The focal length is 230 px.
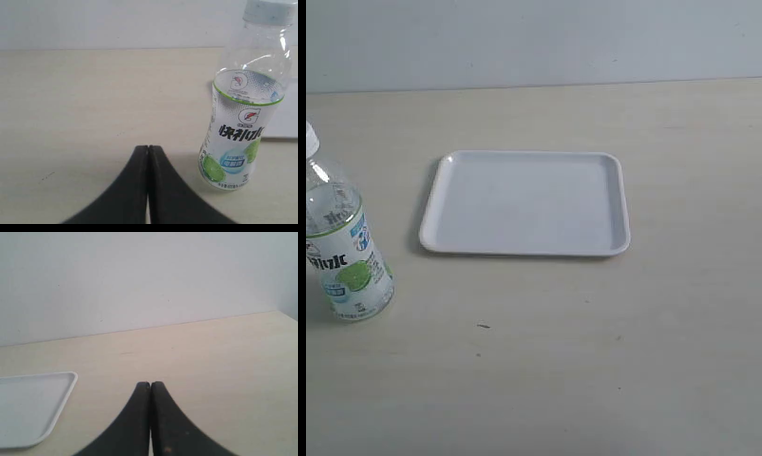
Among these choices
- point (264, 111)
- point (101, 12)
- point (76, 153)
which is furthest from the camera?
point (101, 12)

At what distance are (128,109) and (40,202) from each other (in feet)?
0.70

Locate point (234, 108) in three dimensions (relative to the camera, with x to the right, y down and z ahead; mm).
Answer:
(83, 6, 223)

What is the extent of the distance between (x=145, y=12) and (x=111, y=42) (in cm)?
12.8

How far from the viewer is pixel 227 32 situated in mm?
660

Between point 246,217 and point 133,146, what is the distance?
0.18 m

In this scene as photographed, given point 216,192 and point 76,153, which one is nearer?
point 216,192

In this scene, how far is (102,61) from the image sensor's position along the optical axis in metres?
0.61

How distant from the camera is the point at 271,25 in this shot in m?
0.19

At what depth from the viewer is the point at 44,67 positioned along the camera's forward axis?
1.905 feet

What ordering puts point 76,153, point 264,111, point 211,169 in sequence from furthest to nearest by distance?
point 76,153 → point 211,169 → point 264,111

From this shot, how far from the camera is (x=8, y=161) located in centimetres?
33.6

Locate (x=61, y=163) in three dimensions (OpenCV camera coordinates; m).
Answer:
(-0.125, 0.089, 0.334)

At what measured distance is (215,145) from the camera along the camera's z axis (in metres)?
0.27

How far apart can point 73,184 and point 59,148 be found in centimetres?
7.4

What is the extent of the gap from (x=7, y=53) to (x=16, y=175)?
0.46 meters

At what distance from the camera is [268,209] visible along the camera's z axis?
279 mm

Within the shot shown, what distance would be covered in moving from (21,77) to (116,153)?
33.4 cm

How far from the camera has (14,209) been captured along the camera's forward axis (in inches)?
10.94

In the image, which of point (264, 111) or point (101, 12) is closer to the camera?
point (264, 111)

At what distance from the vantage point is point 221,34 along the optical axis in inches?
26.14

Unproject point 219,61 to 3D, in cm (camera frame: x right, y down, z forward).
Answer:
(18.9, -10.5, 61.0)

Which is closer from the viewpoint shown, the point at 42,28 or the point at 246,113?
the point at 246,113
